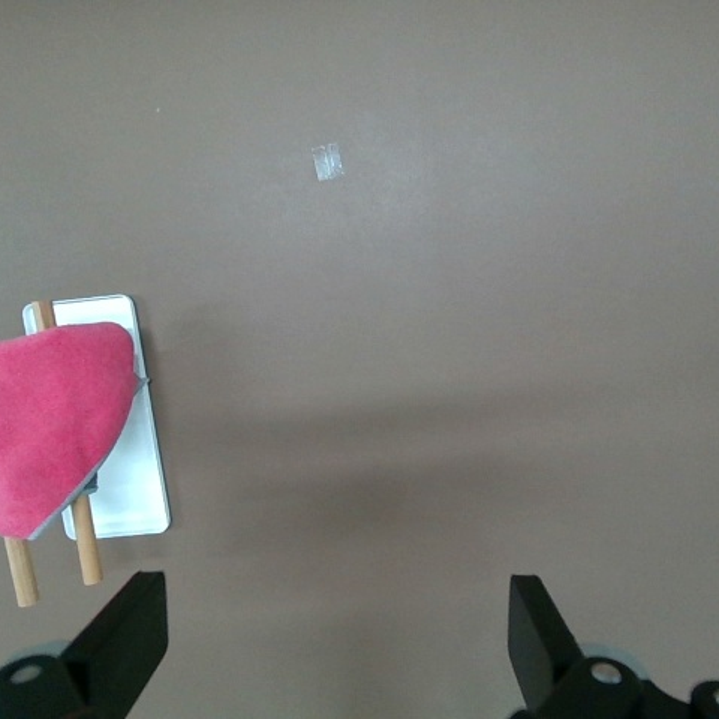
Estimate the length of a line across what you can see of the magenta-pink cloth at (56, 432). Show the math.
True size ~ 13.6 cm
Opposite edges: (39, 333), (69, 501)
Size in pixels = sqrt((69 - 39)**2 + (501 - 333)**2) = 171 px
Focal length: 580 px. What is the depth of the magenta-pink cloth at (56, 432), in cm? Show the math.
Distance from the camera = focal length * true size / size in pixels = 580 * 13.6 / 171 = 46.1 cm
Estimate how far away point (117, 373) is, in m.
0.502
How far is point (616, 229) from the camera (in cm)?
54.0
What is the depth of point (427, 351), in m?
0.560
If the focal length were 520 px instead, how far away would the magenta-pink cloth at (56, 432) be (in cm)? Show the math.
Distance from the camera = focal length * true size / size in pixels = 520 * 13.6 / 171 = 41.4 cm
